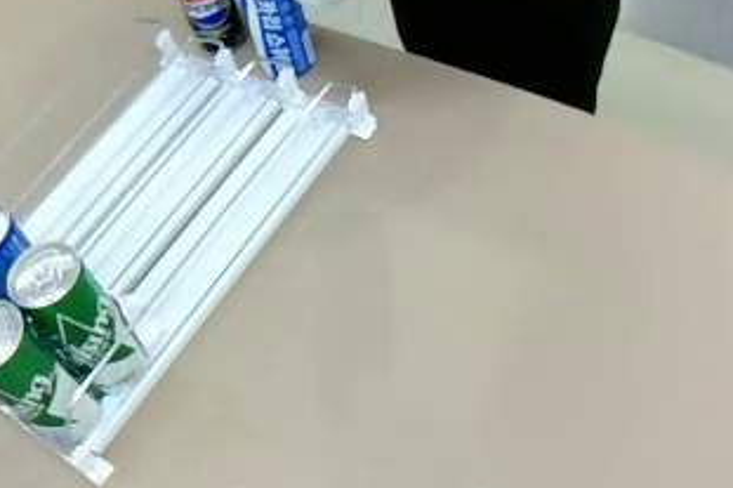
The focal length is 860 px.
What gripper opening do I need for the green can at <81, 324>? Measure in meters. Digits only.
0.054
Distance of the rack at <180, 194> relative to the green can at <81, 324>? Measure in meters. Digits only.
0.213
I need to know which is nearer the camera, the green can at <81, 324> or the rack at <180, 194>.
green can
